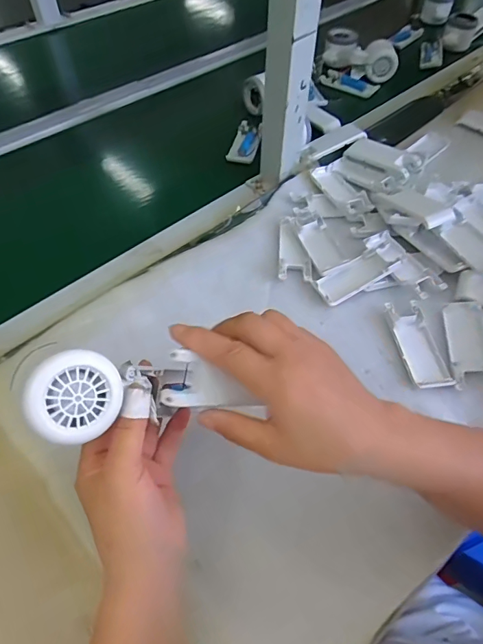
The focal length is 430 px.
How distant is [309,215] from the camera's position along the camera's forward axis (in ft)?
1.797

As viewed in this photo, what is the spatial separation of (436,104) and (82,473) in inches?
32.42

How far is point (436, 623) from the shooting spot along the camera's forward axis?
40.7cm

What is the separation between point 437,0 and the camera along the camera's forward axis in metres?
0.971

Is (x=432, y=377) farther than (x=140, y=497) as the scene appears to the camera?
Yes

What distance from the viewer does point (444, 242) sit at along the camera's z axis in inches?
19.93

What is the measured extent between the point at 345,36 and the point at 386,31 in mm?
471

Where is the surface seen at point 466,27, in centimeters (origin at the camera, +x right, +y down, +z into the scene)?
(44.9, -58.6, 85.7)

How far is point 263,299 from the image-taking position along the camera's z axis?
0.489 meters

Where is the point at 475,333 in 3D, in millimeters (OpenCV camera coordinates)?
(242, 12, 447)

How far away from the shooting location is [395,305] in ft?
1.577

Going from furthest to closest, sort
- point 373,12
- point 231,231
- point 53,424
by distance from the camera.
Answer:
1. point 373,12
2. point 231,231
3. point 53,424

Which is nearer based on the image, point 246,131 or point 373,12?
point 246,131

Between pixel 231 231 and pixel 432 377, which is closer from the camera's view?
pixel 432 377

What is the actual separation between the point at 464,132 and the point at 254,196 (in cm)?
40.2

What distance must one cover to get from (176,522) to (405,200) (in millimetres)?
470

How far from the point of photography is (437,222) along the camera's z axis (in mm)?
519

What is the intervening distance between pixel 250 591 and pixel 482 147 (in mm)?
730

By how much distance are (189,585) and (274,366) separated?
0.610ft

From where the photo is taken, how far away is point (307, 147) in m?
0.639

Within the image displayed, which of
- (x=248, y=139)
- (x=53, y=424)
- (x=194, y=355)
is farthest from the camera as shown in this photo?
(x=248, y=139)

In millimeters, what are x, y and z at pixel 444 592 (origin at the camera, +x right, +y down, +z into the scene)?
(208, 277, 441)

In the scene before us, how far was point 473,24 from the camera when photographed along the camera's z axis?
85.7 centimetres
